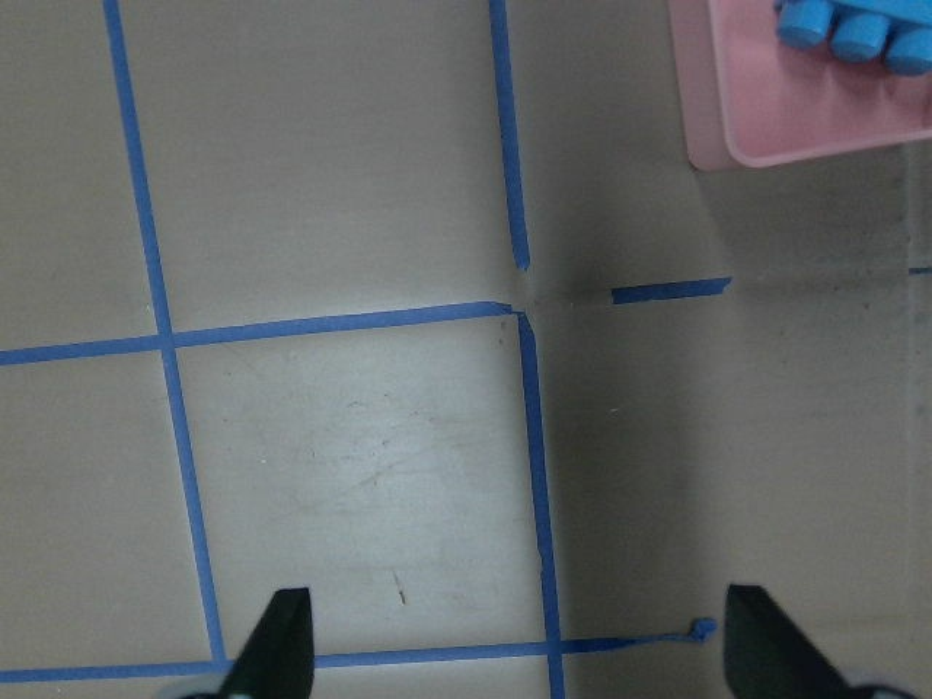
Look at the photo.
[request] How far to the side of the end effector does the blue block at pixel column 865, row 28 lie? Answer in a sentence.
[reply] The side offset from the fingertips to the blue block at pixel column 865, row 28 works out to 175 mm right.
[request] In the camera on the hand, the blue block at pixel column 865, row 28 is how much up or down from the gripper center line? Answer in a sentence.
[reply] Looking through the wrist camera, the vertical separation between the gripper's forward line and the blue block at pixel column 865, row 28 is 193 mm up.
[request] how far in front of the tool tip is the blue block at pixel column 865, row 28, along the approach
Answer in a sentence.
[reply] Along the gripper's pointing direction, the blue block at pixel column 865, row 28 lies ahead of the fingertips by 177 mm.
